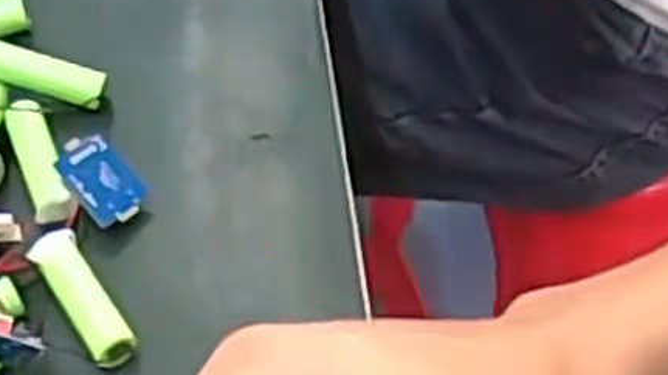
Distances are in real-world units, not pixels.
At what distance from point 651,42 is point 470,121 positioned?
11.6cm

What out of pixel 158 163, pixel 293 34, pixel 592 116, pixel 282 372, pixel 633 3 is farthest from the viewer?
pixel 592 116

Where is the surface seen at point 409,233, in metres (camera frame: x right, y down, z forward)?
(0.074, 0.045, 1.125)

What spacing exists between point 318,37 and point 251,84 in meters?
0.034

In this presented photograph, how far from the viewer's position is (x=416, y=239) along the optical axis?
3.698 feet

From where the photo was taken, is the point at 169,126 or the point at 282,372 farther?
the point at 169,126

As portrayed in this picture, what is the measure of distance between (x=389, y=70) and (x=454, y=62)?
0.133ft

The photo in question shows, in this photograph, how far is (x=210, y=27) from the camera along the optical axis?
44.9 cm

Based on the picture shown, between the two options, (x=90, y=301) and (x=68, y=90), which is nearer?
(x=90, y=301)

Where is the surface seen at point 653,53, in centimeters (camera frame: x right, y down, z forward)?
(17.4, -7.3, 62.4)

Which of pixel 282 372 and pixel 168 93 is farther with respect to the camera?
pixel 168 93

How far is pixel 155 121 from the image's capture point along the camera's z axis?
0.416 metres

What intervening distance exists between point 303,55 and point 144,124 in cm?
6.9

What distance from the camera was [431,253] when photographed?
3.715 ft

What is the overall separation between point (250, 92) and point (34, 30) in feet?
0.313

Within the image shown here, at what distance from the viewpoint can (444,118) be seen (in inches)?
26.93

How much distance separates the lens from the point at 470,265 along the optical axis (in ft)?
3.723

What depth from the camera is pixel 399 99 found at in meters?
0.690

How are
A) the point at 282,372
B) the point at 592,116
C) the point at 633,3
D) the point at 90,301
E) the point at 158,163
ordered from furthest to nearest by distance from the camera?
1. the point at 592,116
2. the point at 633,3
3. the point at 158,163
4. the point at 90,301
5. the point at 282,372

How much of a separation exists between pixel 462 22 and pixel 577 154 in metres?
0.113

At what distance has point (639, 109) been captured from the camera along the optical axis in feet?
2.188

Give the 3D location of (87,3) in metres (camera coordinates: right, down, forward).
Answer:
(-0.102, -0.076, 0.464)

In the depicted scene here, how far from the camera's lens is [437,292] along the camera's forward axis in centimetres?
115.1
